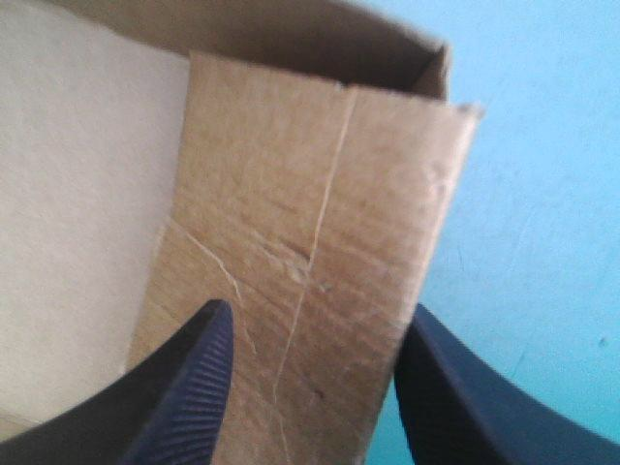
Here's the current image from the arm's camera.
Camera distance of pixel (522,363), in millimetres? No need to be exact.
It's 222 millimetres away.
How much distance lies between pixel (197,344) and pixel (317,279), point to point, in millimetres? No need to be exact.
About 38 millimetres.
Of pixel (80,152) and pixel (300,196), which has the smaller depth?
Looks like pixel (300,196).
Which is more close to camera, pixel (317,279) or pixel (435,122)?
It looks like pixel (435,122) is nearer.
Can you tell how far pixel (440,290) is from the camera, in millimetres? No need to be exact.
216 millimetres or so.
